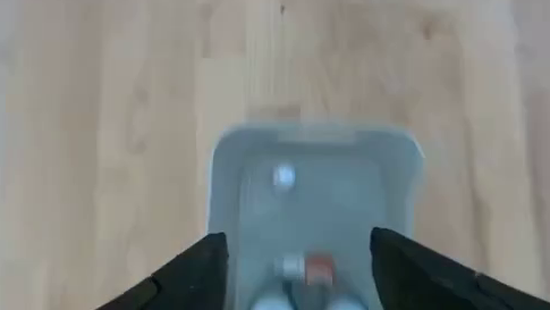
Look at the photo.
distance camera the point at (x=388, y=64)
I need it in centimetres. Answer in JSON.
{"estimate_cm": 32.4}

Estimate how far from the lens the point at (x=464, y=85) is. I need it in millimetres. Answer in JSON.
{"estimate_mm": 316}

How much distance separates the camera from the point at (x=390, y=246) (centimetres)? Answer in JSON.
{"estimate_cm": 9.2}

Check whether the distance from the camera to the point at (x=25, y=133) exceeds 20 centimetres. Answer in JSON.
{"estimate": true}

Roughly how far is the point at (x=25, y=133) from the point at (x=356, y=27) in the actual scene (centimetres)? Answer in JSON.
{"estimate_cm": 32.5}

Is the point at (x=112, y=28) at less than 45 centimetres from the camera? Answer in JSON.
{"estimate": true}

